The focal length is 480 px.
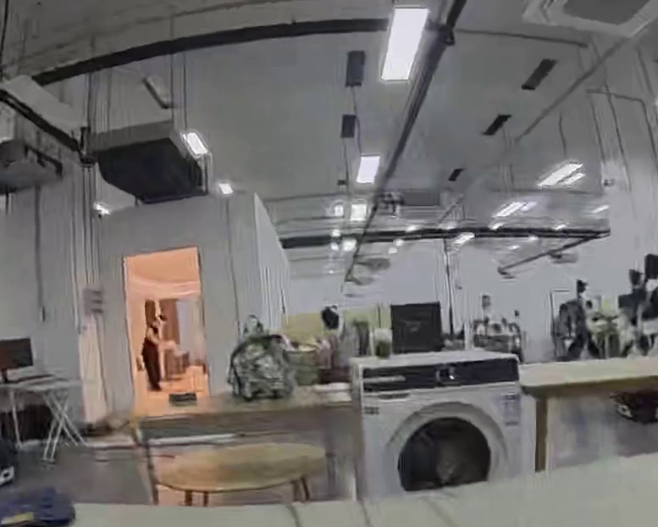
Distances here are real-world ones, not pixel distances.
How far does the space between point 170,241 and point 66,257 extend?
4.888 feet

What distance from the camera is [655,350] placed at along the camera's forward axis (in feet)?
12.812

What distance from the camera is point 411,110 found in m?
5.976

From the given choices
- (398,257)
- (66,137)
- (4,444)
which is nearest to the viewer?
(4,444)

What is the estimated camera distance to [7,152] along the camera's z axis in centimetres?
490.4

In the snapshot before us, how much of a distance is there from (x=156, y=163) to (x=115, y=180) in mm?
605

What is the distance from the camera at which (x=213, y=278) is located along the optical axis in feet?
21.735

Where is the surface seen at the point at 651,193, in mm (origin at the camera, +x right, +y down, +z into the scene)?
(4662, -1300, 6162)

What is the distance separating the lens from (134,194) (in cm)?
633.2

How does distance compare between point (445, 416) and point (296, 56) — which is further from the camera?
point (296, 56)

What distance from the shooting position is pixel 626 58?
20.879ft

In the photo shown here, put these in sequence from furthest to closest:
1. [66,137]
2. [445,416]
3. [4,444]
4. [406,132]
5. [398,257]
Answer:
[398,257] → [406,132] → [66,137] → [4,444] → [445,416]

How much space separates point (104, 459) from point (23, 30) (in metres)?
5.493

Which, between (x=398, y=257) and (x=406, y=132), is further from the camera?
(x=398, y=257)

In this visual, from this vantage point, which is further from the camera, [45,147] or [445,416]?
[45,147]

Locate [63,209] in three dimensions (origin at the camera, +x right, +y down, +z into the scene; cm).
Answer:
(-355.2, -90.5, 600.3)

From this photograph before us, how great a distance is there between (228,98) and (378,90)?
8.458ft

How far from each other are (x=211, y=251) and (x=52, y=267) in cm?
221.7

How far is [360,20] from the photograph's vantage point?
4.237 m

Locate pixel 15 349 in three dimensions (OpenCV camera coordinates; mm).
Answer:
(-3716, 827, 4892)

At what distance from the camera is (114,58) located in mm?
4053

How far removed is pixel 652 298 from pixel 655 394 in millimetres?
887

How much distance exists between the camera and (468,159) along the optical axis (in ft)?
31.866
